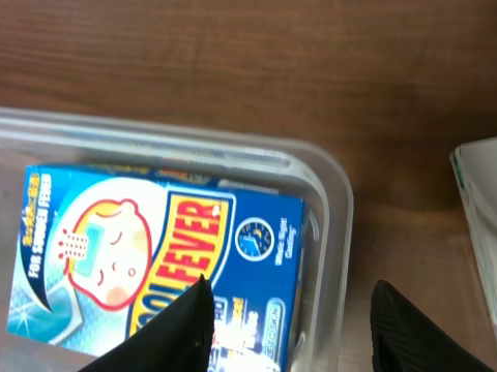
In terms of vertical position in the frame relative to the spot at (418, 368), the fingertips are further up.
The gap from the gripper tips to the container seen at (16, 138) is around 262 millimetres.
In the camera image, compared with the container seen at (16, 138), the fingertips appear lower.
